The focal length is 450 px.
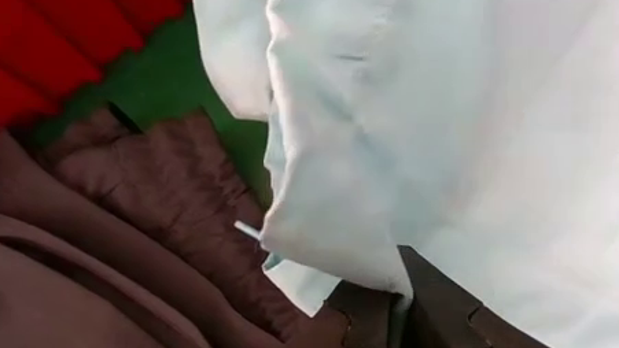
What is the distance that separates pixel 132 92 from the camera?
0.276 meters

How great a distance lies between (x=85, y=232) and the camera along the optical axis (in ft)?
0.676

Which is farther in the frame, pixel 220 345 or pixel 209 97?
pixel 209 97

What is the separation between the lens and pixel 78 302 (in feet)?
0.631

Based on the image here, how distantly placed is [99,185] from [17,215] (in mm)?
39

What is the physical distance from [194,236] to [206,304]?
0.033 m

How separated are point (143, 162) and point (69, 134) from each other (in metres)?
0.048

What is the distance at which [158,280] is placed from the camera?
19.8 centimetres

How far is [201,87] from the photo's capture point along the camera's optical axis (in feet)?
0.887

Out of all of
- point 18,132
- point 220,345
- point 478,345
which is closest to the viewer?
point 478,345

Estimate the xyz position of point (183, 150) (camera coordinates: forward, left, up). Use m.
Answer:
(0.213, 0.059, 0.011)

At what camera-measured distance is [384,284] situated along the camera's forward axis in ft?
0.261

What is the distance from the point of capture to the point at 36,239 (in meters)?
0.199

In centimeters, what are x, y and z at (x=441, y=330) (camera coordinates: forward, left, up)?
(6.3, -1.9, -2.3)

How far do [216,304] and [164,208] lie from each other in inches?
2.07

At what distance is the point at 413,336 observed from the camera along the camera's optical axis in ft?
0.247

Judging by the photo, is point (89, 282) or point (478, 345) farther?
point (89, 282)

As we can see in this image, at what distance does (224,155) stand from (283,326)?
0.273ft

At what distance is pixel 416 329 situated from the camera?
0.073 meters

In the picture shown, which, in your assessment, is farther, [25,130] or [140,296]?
[25,130]

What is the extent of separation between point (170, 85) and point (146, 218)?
9.7 centimetres

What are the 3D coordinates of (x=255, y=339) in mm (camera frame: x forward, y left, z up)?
(184, 22, -69)

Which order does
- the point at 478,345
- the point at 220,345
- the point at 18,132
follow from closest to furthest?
the point at 478,345 < the point at 220,345 < the point at 18,132
